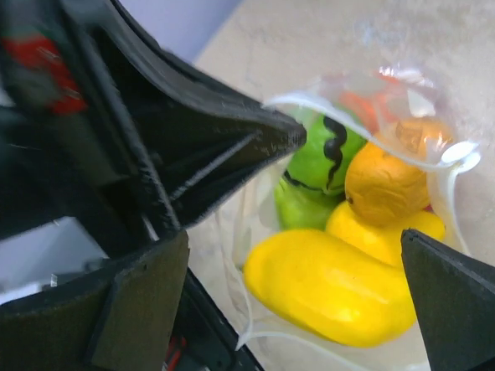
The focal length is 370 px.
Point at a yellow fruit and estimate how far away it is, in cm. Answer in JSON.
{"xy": [330, 289], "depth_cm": 22.0}
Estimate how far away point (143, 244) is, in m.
0.14
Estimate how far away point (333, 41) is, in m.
0.45
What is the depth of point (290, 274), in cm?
23.8
